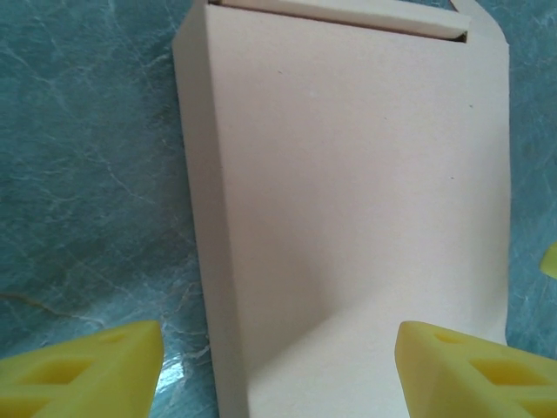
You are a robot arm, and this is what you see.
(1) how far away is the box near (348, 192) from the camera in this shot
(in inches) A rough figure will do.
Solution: Roughly 4 in.
